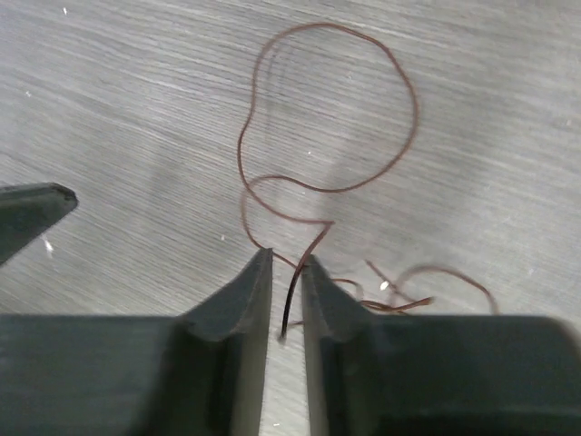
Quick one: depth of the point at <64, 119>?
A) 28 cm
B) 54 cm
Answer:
A) 28 cm
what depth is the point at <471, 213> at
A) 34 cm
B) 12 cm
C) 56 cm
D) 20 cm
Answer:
D) 20 cm
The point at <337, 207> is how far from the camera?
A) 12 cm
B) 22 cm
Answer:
B) 22 cm
